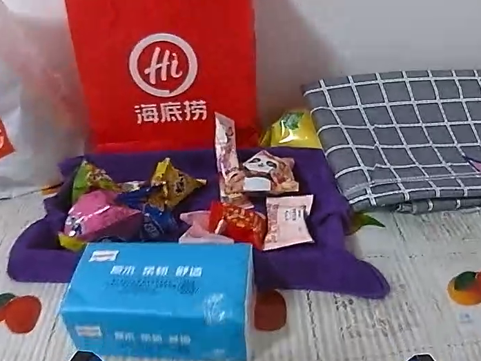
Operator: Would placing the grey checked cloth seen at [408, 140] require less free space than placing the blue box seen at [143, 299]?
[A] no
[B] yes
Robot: A
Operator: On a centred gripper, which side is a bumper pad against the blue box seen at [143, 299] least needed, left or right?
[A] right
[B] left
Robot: A
